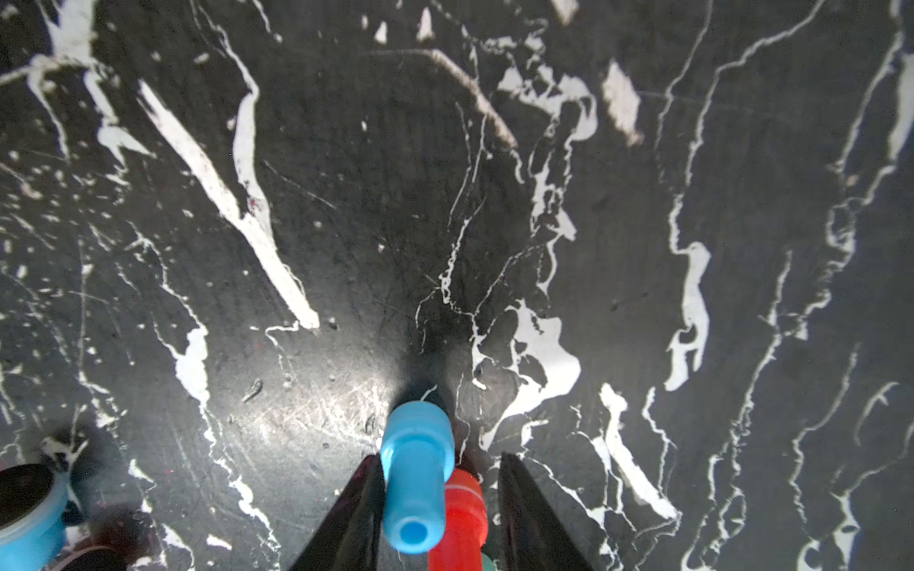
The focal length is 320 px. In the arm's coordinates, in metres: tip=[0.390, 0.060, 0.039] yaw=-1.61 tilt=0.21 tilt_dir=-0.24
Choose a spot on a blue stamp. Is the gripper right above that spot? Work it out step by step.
Blue stamp: at (417, 474)
Where the gripper would land: (445, 471)
Gap right in the picture ≈ -0.009 m
Gap up in the picture ≈ 0.001 m
Picture right, in the arm's axes = (cos(yaw), sin(yaw)) = (cos(-1.61), sin(-1.61)) = (-0.039, -0.999)
Picture up, in the arm's axes = (-sin(yaw), cos(yaw)) = (0.999, -0.039)
Move = gap right · picture right + gap up · picture up = -0.009 · (-0.039, -0.999) + 0.001 · (0.999, -0.039) = (0.001, 0.009) m
Target = tip + move = (0.390, 0.060) + (0.001, 0.009) = (0.391, 0.069) m
Distance to move = √(0.001² + 0.009²) = 0.009 m
Lined up (within 0.02 m)? 0.009 < 0.02, so yes
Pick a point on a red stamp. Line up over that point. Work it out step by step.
Red stamp: at (462, 514)
Where the gripper would land: (445, 471)
Gap right in the picture ≈ 0.006 m
Gap up in the picture ≈ -0.028 m
Picture right, in the arm's axes = (cos(yaw), sin(yaw)) = (cos(-1.61), sin(-1.61)) = (-0.039, -0.999)
Picture up, in the arm's axes = (-sin(yaw), cos(yaw)) = (0.999, -0.039)
Move = gap right · picture right + gap up · picture up = 0.006 · (-0.039, -0.999) + (-0.028) · (0.999, -0.039) = (-0.028, -0.005) m
Target = tip + move = (0.390, 0.060) + (-0.028, -0.005) = (0.362, 0.055) m
Distance to move = √((-0.028)² + (-0.005)²) = 0.028 m
Lined up already (within 0.02 m)? 0.028 ≥ 0.02, so no
